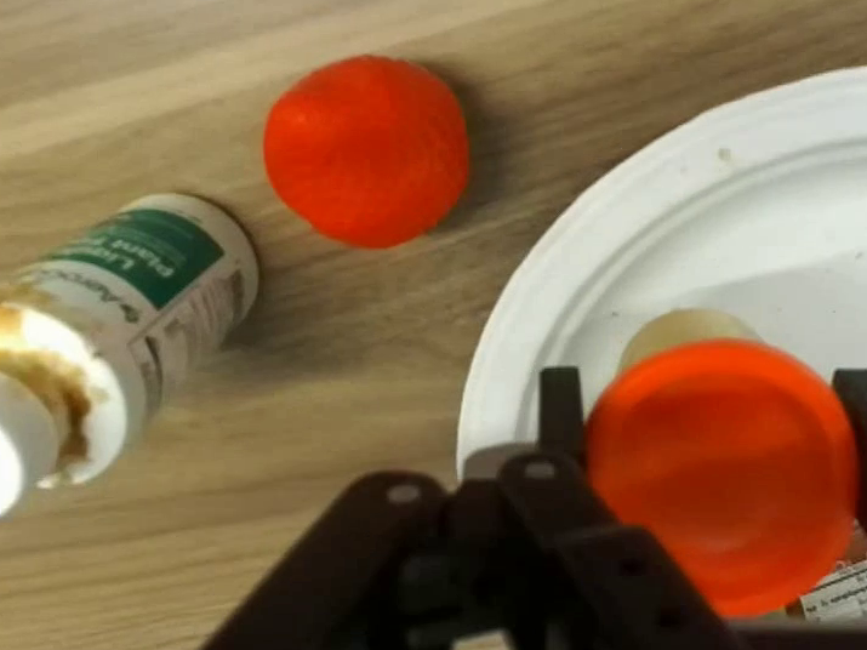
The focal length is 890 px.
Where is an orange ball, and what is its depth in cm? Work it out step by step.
Pixel: (370, 152)
Edges: (262, 152), (468, 152)
Apparent size = 468 - 262 = 206 px
Physical size ~ 4.3 cm
Depth = focal length * physical size / apparent size = 890 * 4.3 / 206 = 18.6 cm
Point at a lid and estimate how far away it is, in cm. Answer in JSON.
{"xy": [720, 478], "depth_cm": 15.8}
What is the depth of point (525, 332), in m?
0.225
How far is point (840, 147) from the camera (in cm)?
20.2
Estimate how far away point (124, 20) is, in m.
0.217
